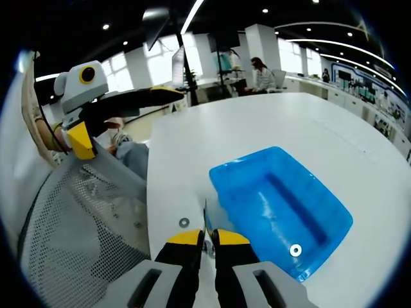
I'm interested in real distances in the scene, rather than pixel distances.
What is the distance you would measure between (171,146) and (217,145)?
5.06 inches

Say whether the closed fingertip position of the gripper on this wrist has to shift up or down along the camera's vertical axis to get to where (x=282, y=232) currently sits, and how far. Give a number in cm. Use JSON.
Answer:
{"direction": "down", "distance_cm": 2.6}

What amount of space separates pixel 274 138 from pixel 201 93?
258.8 centimetres

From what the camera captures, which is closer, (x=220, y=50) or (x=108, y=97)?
(x=108, y=97)

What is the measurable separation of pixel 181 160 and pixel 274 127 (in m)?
0.282

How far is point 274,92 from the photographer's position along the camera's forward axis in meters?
1.652

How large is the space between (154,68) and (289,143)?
4.207 meters

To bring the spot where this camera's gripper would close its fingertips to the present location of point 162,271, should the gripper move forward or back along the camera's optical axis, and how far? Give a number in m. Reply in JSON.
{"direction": "back", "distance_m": 0.079}

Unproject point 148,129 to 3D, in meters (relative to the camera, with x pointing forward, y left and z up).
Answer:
(2.647, 1.264, 0.743)

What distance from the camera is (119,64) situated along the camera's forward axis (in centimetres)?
252.2

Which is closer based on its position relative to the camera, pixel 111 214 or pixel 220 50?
pixel 111 214

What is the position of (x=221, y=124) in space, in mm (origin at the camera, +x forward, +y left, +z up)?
(422, -45, 130)

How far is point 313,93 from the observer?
83.28 inches

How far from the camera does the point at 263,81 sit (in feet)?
5.284

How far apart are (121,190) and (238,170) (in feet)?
0.674

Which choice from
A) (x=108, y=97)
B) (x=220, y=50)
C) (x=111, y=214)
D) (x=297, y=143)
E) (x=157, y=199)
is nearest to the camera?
(x=108, y=97)

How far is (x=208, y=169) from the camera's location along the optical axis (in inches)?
10.38

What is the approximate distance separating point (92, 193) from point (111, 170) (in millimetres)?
59

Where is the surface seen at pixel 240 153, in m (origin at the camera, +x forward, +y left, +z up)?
(0.285, -0.072, 0.023)

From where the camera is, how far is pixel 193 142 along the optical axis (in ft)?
1.173

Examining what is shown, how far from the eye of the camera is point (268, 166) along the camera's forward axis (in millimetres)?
205

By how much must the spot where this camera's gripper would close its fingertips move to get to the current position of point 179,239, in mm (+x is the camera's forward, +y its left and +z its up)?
(-45, 23, 11)

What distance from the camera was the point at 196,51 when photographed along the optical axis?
9.848 feet

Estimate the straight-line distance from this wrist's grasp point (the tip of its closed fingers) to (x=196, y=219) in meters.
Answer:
0.062

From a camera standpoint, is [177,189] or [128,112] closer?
[128,112]

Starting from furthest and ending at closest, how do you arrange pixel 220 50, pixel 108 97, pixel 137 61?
pixel 137 61
pixel 220 50
pixel 108 97

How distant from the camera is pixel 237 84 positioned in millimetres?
2166
